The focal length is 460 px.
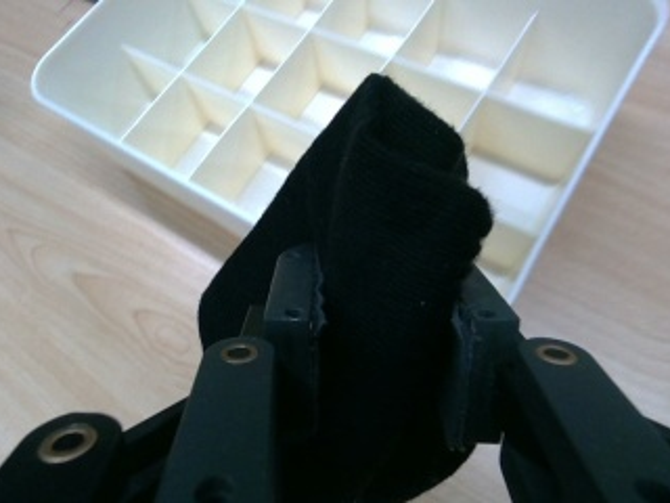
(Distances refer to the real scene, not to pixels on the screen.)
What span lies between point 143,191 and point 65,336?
4.17 inches

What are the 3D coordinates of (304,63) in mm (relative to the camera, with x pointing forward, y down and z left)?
(292, -121, 20)

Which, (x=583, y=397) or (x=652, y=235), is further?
(x=652, y=235)

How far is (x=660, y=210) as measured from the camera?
0.25 meters

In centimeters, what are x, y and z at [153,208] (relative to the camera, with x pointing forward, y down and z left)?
(30.6, -2.9, 12.3)

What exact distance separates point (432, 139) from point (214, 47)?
0.26 metres

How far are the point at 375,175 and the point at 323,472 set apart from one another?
5.8 cm

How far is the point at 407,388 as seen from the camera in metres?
0.08

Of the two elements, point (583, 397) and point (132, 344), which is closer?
point (583, 397)

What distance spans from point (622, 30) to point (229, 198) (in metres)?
0.23

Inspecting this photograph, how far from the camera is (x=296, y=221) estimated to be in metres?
0.11

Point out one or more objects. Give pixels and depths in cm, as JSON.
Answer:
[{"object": "folded black knitted cloth", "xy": [380, 260], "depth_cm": 7.7}]

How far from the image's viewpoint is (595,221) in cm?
25.5

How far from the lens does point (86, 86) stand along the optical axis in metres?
0.29

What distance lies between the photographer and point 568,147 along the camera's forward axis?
23.7 centimetres

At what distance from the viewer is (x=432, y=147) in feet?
0.27

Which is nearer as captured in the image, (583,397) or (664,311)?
(583,397)

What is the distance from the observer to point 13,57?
0.39 meters
